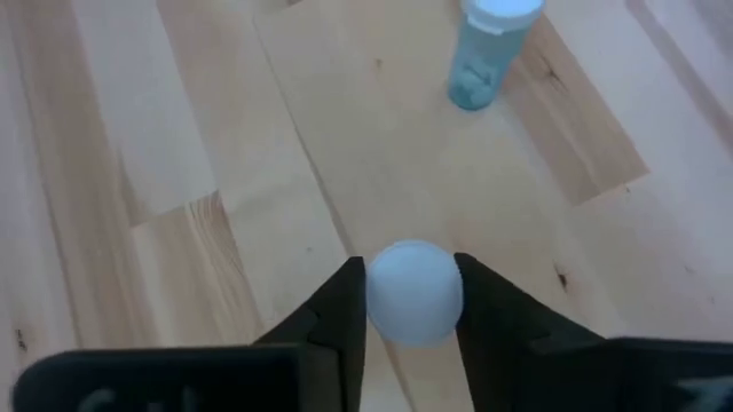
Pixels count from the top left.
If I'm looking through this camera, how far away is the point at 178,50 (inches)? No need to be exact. 8
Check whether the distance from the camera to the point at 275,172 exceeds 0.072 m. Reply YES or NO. YES.
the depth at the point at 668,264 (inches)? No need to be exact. 6
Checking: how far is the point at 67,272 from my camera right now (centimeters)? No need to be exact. 17
